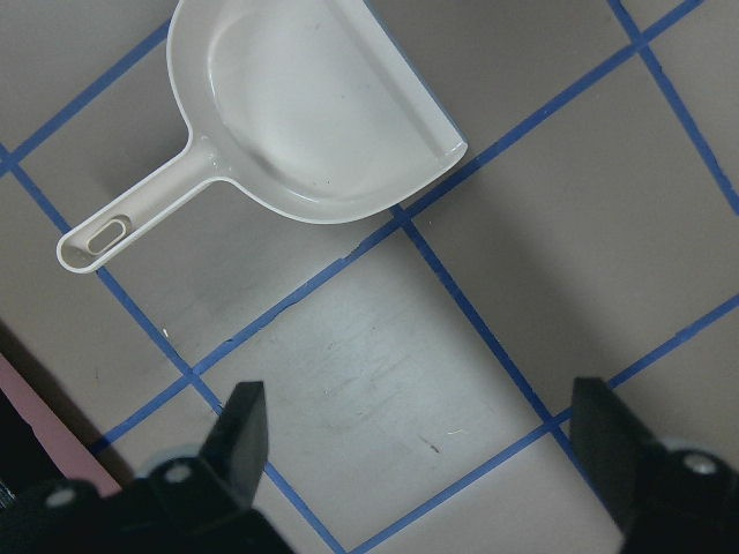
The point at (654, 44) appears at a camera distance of 17.2 in.
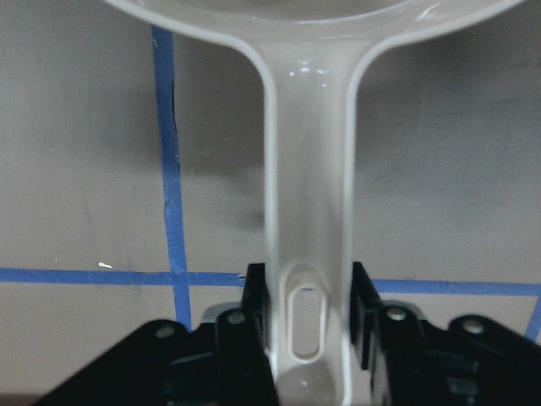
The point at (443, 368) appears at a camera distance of 3.9 in.
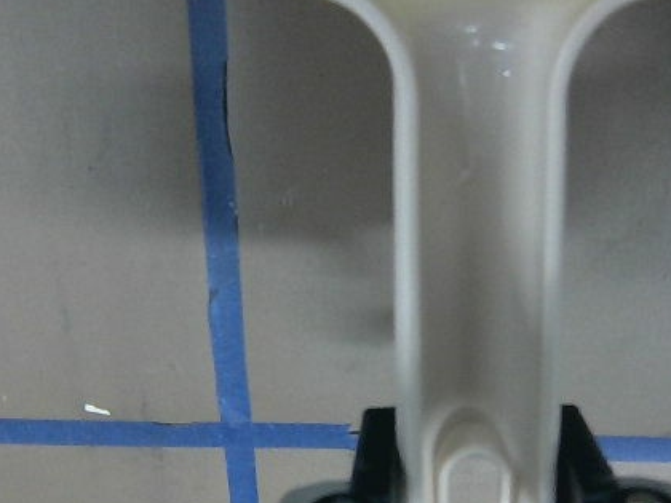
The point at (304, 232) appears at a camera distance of 8.7 in.
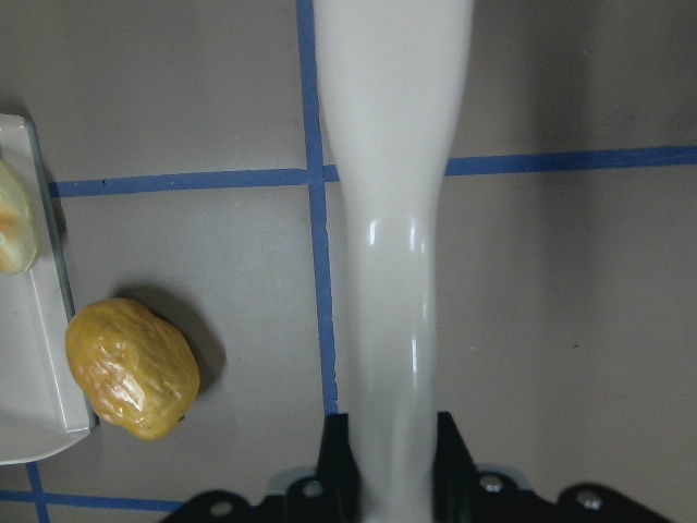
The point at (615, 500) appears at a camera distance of 4.1 in.
